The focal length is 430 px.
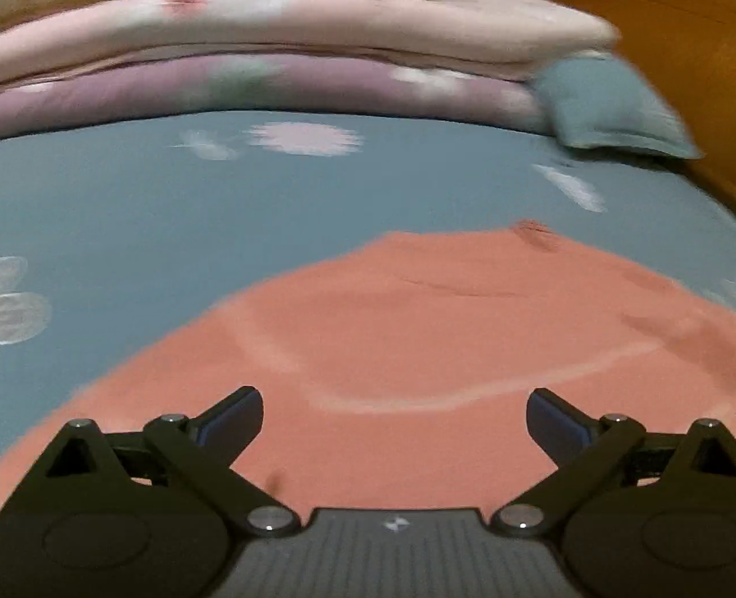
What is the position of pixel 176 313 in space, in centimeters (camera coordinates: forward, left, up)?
(27.4, 13.3, -1.0)

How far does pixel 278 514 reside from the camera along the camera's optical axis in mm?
64

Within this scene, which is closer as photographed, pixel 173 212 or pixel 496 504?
pixel 496 504

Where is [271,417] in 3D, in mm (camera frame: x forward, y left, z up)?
(214, 51, -62)

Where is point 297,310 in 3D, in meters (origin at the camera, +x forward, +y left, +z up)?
(0.279, 0.047, -0.008)

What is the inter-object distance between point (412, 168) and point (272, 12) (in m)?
0.353

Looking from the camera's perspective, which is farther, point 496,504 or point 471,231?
point 471,231

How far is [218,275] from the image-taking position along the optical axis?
30.9cm

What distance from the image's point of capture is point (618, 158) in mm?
764

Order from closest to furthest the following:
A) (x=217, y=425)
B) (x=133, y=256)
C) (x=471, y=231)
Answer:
(x=217, y=425) < (x=133, y=256) < (x=471, y=231)

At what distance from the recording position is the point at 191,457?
0.080 m

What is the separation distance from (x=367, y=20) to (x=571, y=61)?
45.0 centimetres

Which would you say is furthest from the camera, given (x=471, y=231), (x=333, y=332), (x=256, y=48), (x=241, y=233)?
(x=256, y=48)

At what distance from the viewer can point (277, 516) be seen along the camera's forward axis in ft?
0.207

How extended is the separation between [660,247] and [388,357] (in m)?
0.449

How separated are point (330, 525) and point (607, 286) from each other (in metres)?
0.382

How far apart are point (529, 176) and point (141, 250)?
0.511 m

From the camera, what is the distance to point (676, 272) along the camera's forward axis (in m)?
0.432

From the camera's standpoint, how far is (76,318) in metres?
0.252

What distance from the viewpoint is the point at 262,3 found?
53.6 cm

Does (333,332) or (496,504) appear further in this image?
(333,332)

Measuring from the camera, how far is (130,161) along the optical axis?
0.442 m

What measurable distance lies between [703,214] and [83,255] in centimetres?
96.5
